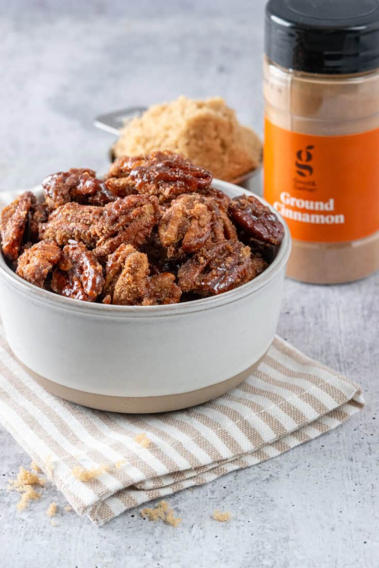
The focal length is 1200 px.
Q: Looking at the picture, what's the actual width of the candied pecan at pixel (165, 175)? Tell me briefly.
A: About 2.0 cm across.
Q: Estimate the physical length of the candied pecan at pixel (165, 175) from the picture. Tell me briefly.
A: I'd guess 3.6 cm.
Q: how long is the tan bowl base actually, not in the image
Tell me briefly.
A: It's about 8.1 cm long.
